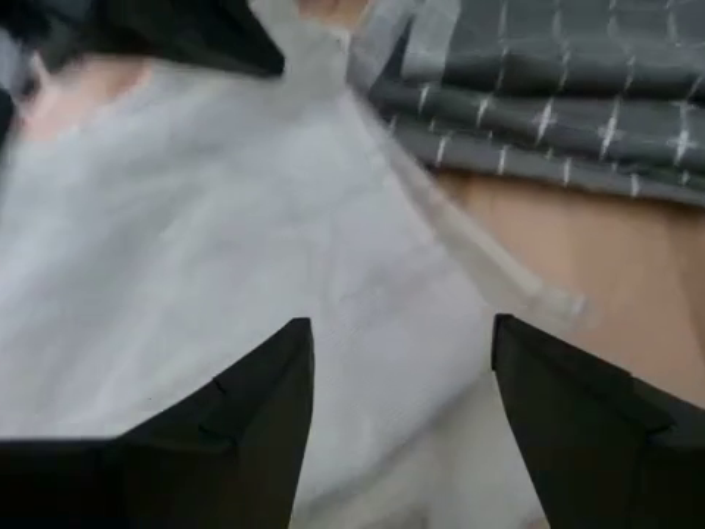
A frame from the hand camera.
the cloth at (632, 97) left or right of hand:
right
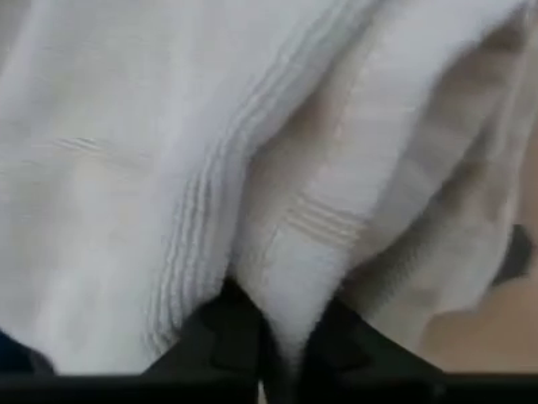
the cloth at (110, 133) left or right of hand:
left
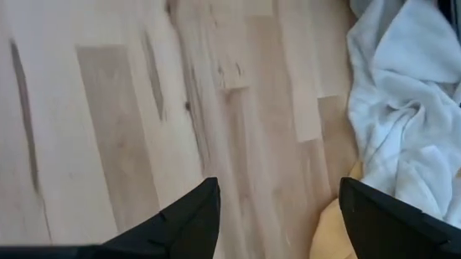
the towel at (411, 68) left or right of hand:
right
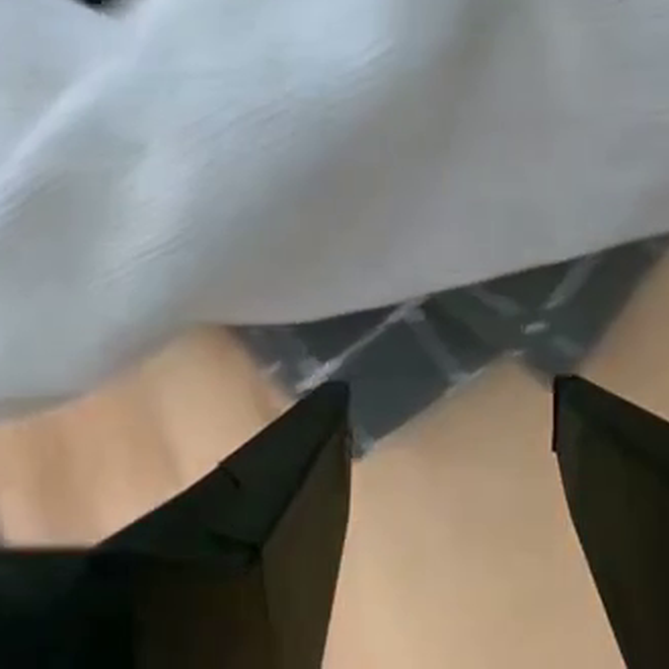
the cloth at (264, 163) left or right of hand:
left
